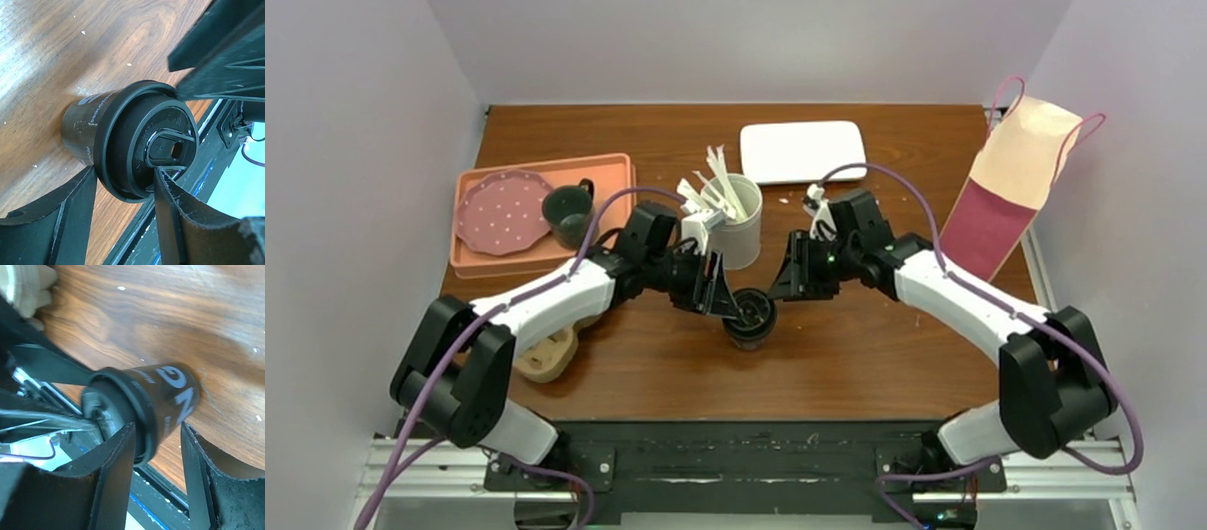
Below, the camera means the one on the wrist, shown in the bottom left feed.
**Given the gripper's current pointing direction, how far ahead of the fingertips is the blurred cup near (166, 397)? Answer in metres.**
0.034 metres.

